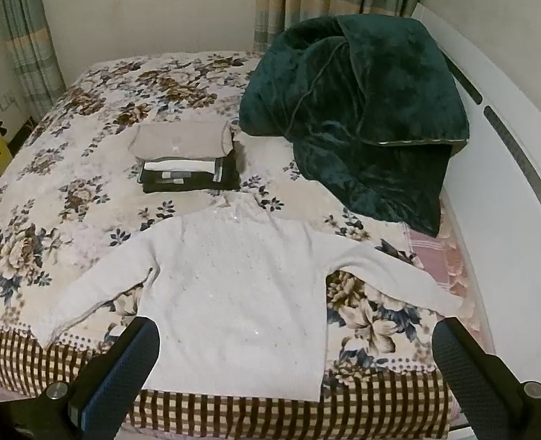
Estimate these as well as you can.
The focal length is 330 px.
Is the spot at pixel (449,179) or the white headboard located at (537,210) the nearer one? white headboard located at (537,210)
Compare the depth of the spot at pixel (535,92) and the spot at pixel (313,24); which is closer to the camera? spot at pixel (535,92)
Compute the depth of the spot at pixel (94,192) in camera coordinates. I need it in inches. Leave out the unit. 37.3
